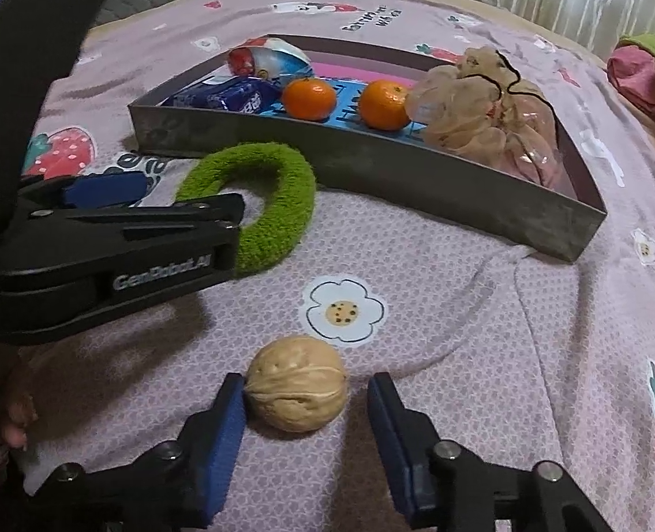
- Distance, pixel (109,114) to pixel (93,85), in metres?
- 0.08 m.
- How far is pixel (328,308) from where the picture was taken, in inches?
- 6 in.
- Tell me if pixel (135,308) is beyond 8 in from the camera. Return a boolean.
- False
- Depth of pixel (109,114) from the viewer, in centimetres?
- 27 cm.
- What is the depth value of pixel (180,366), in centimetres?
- 12 cm.
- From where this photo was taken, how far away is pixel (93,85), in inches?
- 11 in.
